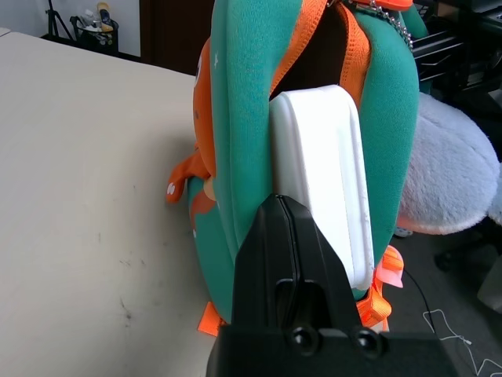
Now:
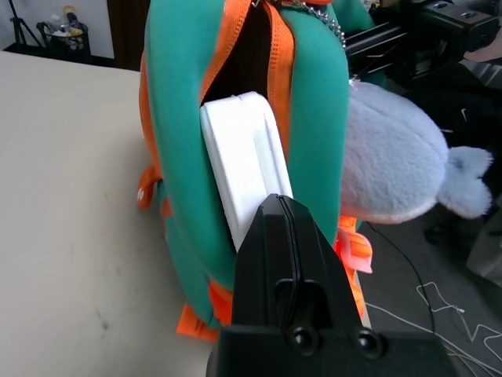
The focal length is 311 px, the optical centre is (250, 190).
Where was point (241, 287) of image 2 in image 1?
on the gripper
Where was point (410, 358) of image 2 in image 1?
on the gripper
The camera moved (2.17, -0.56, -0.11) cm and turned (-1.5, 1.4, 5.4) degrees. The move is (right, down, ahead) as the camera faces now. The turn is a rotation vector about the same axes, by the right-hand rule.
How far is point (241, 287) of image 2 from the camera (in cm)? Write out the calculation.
In image 1: it moves with the camera, so can't triangulate
Estimated depth ~ 8.0 cm
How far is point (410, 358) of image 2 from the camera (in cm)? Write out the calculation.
In image 1: it moves with the camera, so can't triangulate
Estimated depth ~ 5.9 cm
